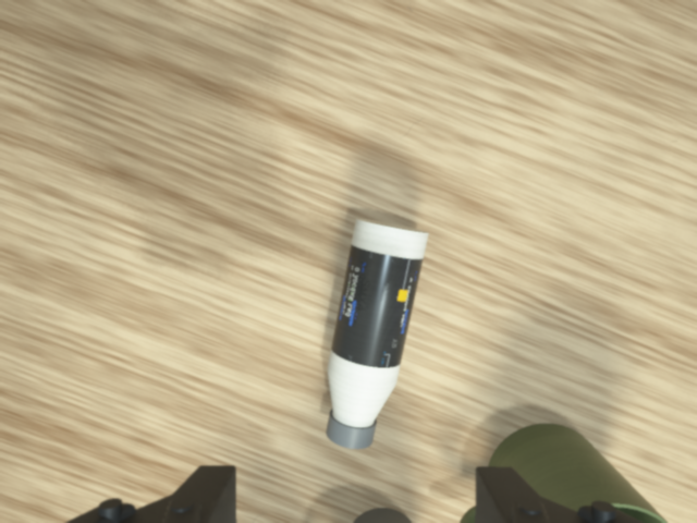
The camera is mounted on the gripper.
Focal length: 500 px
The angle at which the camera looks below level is 82°.
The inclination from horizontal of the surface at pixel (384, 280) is 1°.
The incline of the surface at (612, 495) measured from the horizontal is 89°.
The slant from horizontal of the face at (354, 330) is 30°.
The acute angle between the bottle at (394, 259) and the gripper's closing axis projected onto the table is 79°.
